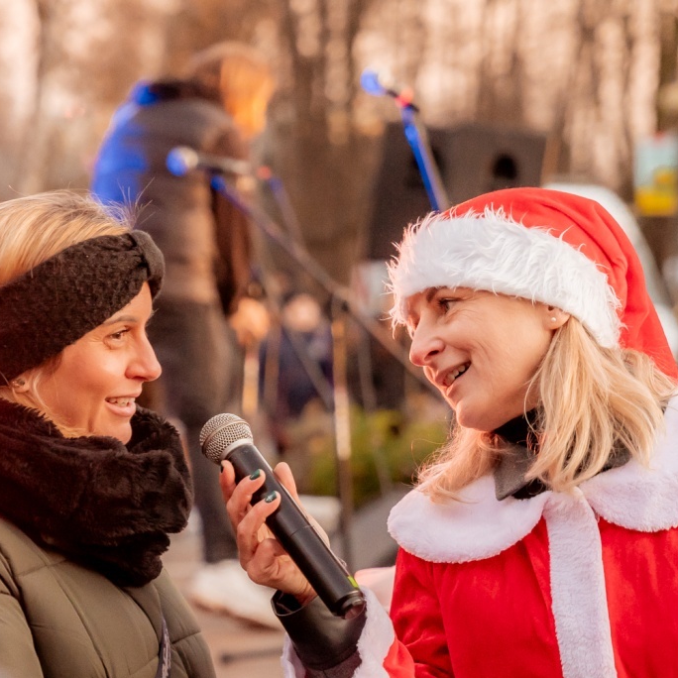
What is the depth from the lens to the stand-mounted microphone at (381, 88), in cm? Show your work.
Edge pixels: (360, 76), (413, 102)
Physical size across the line of sight ~ 25.6 cm
Size in pixels = sqrt((413 - 360)**2 + (102 - 76)**2) = 59 px
Focal length ~ 1400 px
Distance from the camera = focal length * physical size / size in pixels = 1400 * 25.6 / 59 = 607.5 cm
